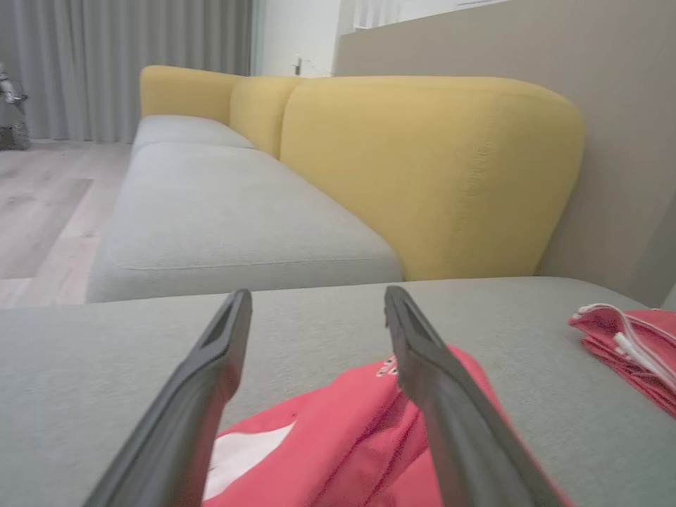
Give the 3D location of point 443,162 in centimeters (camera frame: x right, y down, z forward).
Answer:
(20.0, -17.4, 67.5)

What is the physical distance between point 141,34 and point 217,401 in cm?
385.2

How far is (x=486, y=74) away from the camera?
964 millimetres

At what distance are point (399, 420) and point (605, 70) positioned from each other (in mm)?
874

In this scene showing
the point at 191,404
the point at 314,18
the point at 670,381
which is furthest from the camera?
the point at 314,18

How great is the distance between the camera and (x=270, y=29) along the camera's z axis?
270.2cm

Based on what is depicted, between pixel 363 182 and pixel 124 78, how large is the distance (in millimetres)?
3201

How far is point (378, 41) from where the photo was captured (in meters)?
1.403

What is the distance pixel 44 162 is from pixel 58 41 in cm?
129.8

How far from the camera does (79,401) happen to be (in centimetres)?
22.5

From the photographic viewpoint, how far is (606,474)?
0.243 metres

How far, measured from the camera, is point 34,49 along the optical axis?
2.622 m

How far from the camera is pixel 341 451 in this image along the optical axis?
0.459 ft

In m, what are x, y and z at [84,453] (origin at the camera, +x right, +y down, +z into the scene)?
(-0.156, 0.124, 0.192)

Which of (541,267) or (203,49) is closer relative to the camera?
(541,267)

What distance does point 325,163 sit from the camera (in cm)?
113.3

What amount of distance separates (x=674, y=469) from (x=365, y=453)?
0.288 meters

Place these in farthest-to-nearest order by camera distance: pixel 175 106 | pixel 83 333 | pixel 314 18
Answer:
1. pixel 175 106
2. pixel 314 18
3. pixel 83 333

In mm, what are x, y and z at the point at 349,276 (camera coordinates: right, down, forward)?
(21, 43, 644)

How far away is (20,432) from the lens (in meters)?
0.196

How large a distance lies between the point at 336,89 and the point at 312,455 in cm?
114.3

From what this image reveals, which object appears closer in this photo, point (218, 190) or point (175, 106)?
point (218, 190)

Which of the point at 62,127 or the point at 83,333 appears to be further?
the point at 62,127
